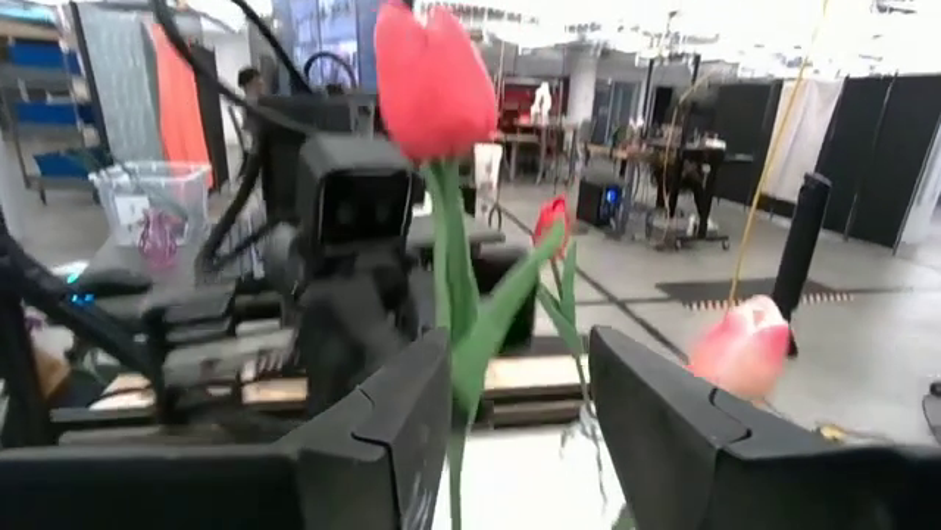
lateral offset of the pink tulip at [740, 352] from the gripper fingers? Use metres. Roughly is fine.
0.09 m right, approximately.
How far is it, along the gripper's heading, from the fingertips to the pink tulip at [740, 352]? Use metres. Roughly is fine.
Close to 0.07 m.
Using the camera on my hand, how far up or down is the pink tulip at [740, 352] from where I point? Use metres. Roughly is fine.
A correction of 0.04 m down.
